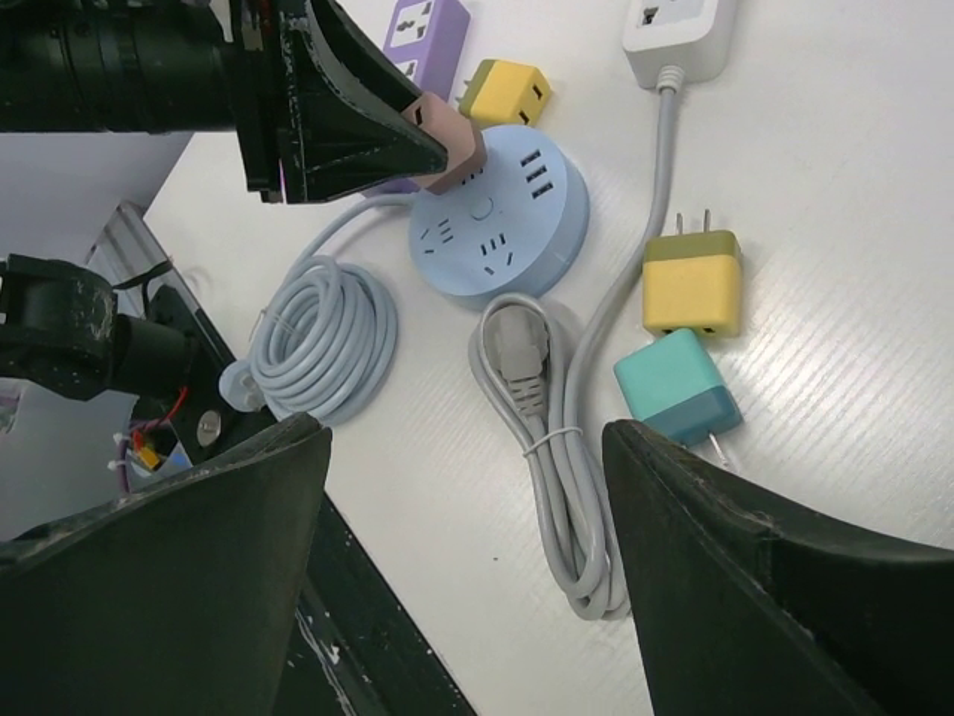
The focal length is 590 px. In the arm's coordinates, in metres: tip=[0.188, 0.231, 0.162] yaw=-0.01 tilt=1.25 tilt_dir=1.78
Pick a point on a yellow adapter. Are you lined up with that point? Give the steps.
Yellow adapter: at (693, 285)
Spot straight below the gripper: (649, 479)
Error right in the picture ≈ 0.035 m
Error up in the picture ≈ 0.081 m
Picture right, in the arm's axes = (cos(yaw), sin(yaw)) = (cos(-0.01), sin(-0.01)) = (1.000, -0.010)
Picture up, in the arm's axes = (-sin(yaw), cos(yaw)) = (0.010, 1.000)
Move = error right × picture right + error up × picture up = 0.035 × (1.000, -0.010) + 0.081 × (0.010, 1.000) = (0.036, 0.081) m
Target = tip + move = (0.188, 0.231) + (0.036, 0.081) = (0.224, 0.312) m
Length of the move = √(0.036² + 0.081²) = 0.089 m
Lined up (within 0.02 m)? 0.089 ≥ 0.02, so no
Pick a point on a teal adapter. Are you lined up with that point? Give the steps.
Teal adapter: at (674, 385)
Spot straight below the gripper: (649, 479)
Error right in the picture ≈ 0.022 m
Error up in the picture ≈ 0.037 m
Picture right, in the arm's axes = (cos(yaw), sin(yaw)) = (cos(-0.01), sin(-0.01)) = (1.000, -0.010)
Picture up, in the arm's axes = (-sin(yaw), cos(yaw)) = (0.010, 1.000)
Move = error right × picture right + error up × picture up = 0.022 × (1.000, -0.010) + 0.037 × (0.010, 1.000) = (0.022, 0.037) m
Target = tip + move = (0.188, 0.231) + (0.022, 0.037) = (0.210, 0.268) m
Length of the move = √(0.022² + 0.037²) = 0.043 m
Lined up (within 0.02 m)? 0.043 ≥ 0.02, so no
